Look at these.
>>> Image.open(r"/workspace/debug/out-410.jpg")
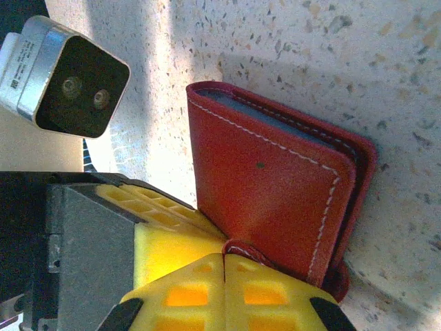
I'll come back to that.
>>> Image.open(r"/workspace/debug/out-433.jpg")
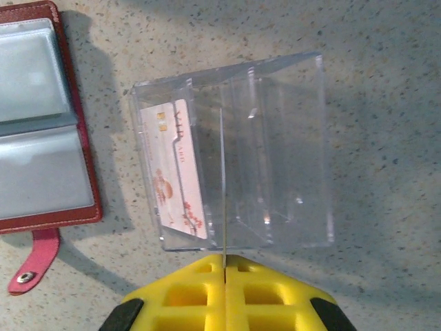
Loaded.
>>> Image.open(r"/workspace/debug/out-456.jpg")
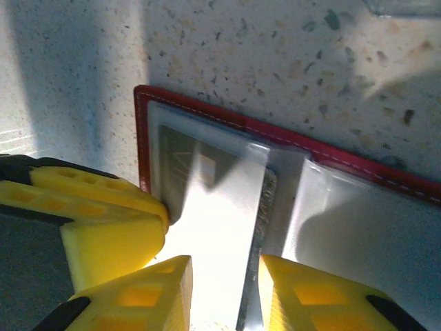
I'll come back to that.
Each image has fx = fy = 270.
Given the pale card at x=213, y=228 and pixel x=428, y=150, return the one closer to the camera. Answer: pixel x=428, y=150
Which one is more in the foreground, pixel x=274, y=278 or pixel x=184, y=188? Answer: pixel x=274, y=278
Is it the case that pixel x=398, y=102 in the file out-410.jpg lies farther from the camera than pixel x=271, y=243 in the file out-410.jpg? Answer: no
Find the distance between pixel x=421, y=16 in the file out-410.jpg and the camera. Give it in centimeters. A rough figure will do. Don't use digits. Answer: five centimetres
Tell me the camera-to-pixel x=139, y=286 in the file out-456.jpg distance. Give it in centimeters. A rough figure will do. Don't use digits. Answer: seven centimetres
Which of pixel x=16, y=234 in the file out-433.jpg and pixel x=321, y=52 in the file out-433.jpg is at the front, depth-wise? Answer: pixel x=321, y=52 in the file out-433.jpg
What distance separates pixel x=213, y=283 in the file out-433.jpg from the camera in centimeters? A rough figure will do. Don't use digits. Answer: seven centimetres
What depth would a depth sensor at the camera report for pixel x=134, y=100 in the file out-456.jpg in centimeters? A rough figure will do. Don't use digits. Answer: thirteen centimetres
